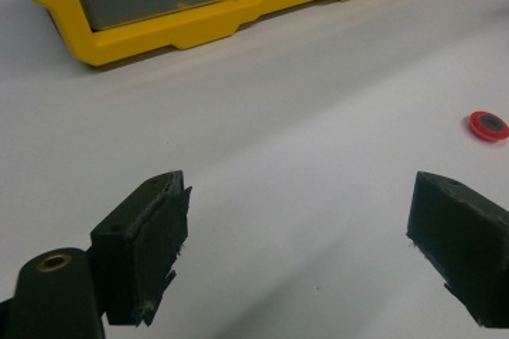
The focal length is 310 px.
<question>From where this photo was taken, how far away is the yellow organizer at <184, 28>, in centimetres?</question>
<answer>roughly 24.7cm</answer>
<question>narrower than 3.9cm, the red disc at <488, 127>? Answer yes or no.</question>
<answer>yes</answer>
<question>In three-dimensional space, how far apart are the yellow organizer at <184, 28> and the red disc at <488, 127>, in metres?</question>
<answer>roughly 0.245m</answer>
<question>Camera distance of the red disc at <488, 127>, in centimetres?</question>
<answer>roughly 22.1cm</answer>
